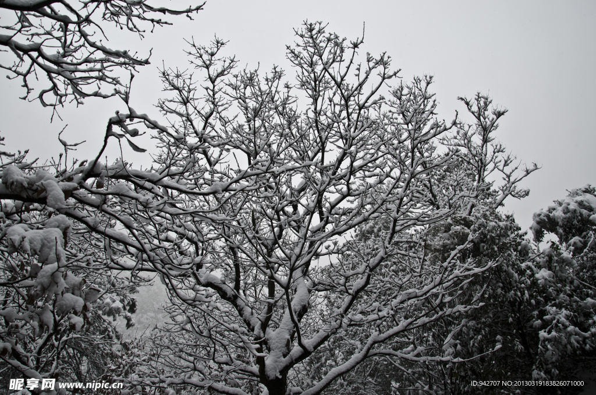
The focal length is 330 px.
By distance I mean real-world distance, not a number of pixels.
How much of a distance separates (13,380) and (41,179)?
309cm

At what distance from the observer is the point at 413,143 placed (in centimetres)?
499

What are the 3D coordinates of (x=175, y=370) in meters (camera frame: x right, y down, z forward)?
(-2.70, 3.81, 7.22)

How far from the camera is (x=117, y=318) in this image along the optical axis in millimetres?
12125

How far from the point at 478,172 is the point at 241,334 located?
1088cm

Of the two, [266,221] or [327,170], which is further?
[266,221]

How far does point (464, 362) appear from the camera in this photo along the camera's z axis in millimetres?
6398

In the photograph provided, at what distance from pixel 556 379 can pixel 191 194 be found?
746 centimetres

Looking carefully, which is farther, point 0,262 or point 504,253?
point 504,253

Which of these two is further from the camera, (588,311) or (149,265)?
(588,311)

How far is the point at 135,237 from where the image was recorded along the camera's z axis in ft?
8.40

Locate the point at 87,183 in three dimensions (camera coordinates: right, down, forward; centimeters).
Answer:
(-176, -11, 273)

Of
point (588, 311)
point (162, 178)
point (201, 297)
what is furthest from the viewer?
point (588, 311)

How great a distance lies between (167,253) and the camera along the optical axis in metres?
2.79

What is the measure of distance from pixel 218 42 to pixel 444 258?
7322 mm

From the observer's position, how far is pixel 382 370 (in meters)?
11.4

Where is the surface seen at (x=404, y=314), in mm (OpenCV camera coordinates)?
(2449, 2691, 7547)

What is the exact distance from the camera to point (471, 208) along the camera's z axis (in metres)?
8.90

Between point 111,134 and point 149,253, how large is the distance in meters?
1.00

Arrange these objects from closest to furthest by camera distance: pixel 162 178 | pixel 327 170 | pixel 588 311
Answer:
pixel 162 178 < pixel 327 170 < pixel 588 311

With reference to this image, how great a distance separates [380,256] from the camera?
4832 millimetres

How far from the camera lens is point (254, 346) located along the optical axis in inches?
211

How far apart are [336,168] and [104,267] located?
373cm
